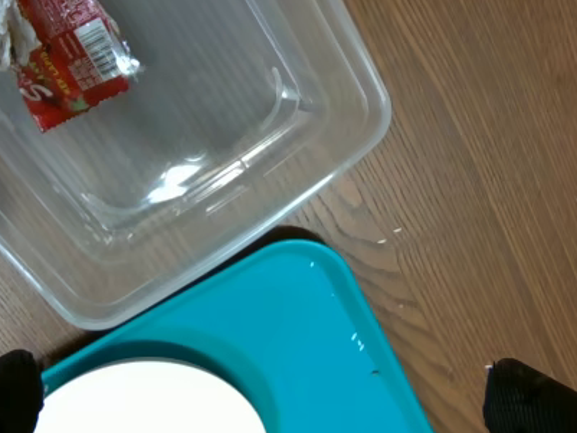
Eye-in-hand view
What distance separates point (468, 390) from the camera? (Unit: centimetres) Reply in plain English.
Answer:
Point (468, 390) lies at roughly 42.3 centimetres from the camera.
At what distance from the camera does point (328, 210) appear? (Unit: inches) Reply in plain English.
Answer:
The camera sees point (328, 210) at a depth of 13.6 inches.
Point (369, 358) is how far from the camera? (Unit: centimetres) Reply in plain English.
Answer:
In this image, the depth of point (369, 358) is roughly 38.6 centimetres.
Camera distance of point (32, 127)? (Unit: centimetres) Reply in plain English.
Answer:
From the lens, point (32, 127) is about 27.9 centimetres away.
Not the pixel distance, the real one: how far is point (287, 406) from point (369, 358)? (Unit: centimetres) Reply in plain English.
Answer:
Between point (287, 406) and point (369, 358), the distance is 7.7 centimetres.
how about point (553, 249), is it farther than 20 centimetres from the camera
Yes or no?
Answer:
Yes.
